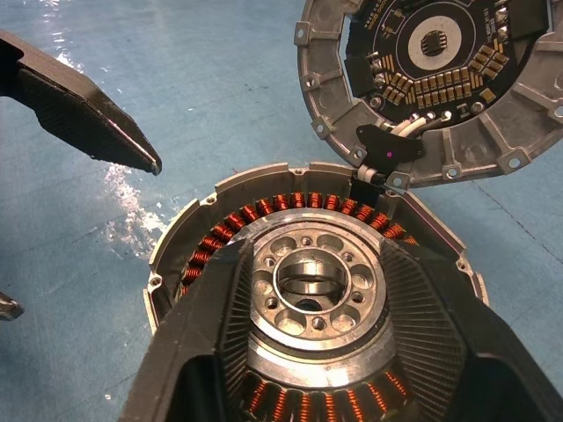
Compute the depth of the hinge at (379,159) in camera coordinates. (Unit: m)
0.120
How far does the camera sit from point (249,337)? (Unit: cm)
9.4
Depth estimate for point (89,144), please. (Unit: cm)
12.2
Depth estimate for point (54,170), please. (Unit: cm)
18.7
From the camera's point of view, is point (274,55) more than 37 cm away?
no
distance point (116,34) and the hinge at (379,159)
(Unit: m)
0.287
